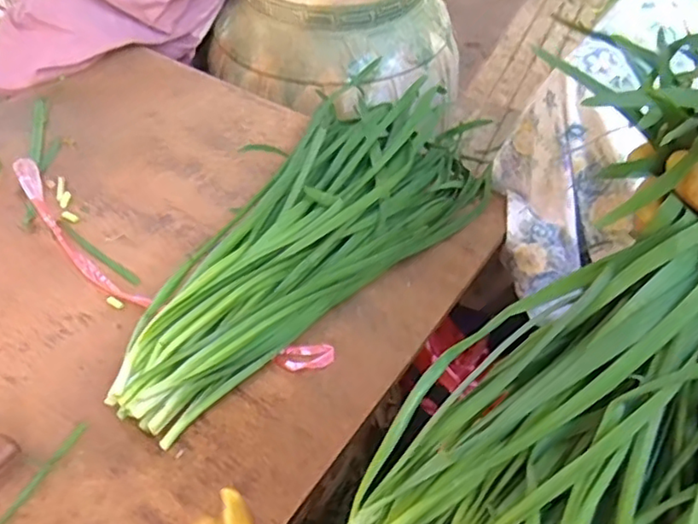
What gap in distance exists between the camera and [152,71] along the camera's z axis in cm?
73.1

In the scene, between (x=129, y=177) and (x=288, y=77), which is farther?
(x=288, y=77)

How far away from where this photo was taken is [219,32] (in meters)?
0.853

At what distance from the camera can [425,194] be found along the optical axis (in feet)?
1.864

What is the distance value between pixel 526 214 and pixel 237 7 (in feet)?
1.740

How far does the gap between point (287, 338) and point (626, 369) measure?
25.5cm

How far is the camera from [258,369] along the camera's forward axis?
0.451 metres

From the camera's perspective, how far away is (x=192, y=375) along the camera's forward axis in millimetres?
417

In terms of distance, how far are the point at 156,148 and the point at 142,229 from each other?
11.7 centimetres

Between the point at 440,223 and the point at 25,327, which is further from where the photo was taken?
the point at 440,223

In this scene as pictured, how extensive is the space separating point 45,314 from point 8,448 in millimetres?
131

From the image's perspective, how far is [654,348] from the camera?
0.264 meters

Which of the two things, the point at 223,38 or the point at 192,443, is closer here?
the point at 192,443

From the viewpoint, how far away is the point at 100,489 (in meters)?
0.394

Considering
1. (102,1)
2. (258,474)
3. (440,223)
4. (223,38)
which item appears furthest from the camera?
(223,38)

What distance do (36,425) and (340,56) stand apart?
0.556m

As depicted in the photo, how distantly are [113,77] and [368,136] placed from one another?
33.3 centimetres

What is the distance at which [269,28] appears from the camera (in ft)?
2.615

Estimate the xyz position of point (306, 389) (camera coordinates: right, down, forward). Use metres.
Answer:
(-0.030, 0.092, 0.442)

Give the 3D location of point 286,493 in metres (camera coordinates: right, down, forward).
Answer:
(-0.040, 0.147, 0.390)

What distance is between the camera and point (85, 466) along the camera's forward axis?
404 millimetres

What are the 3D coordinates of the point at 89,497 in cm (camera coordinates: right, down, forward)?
(-16.5, 14.9, 39.0)

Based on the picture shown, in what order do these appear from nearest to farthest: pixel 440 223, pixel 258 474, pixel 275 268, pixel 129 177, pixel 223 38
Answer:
pixel 258 474, pixel 275 268, pixel 440 223, pixel 129 177, pixel 223 38
